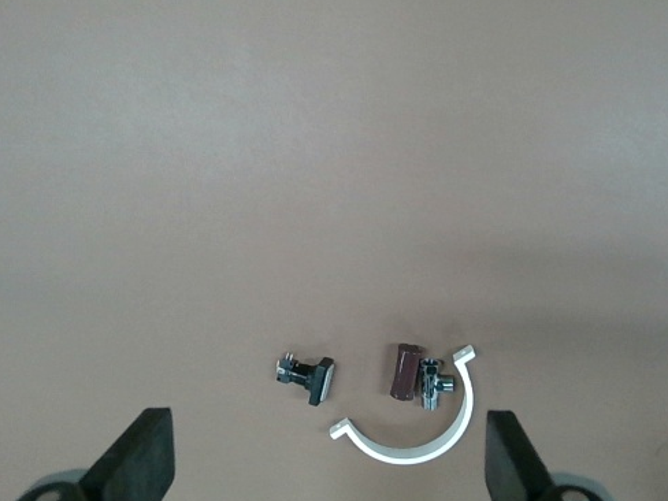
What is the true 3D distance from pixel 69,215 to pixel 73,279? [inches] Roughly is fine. Close to 3 inches.
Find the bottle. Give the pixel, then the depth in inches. I can't find the bottle in this picture.
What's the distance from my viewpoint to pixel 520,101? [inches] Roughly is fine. Somewhere near 23 inches.
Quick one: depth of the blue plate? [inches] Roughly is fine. I'd need a view that shows the blue plate, and this one doesn't.
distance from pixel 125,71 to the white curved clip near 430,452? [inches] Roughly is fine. Around 22 inches.
